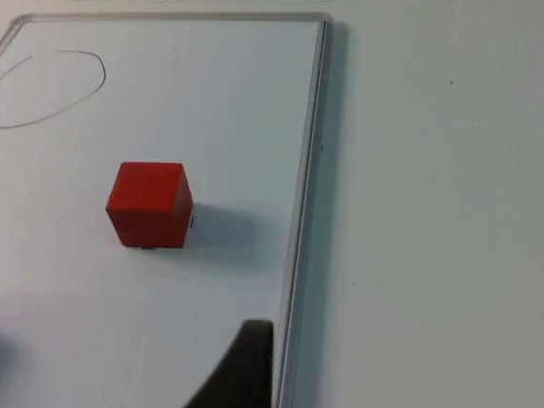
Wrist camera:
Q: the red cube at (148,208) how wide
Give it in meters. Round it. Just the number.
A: 0.07
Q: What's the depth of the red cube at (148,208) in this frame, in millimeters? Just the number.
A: 437
